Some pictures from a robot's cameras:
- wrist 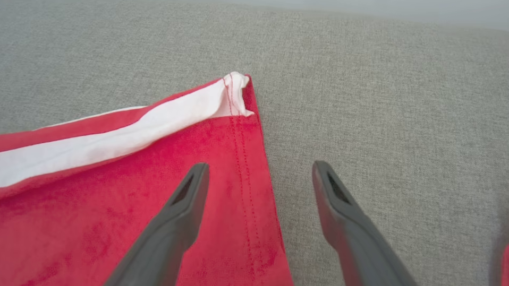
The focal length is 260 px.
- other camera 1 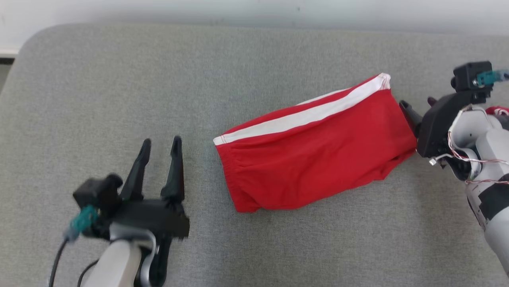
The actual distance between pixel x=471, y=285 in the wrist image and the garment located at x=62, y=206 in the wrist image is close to 0.23 meters.
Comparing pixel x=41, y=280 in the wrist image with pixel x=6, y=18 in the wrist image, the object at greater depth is pixel x=6, y=18 in the wrist image.
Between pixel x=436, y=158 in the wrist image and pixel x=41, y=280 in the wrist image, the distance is 0.24 meters.
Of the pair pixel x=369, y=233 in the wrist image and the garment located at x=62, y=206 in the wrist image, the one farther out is the garment located at x=62, y=206 in the wrist image.
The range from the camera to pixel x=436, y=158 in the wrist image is 0.15 meters.
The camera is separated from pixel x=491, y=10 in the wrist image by 0.33 meters.
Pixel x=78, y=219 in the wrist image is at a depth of 0.15 meters.
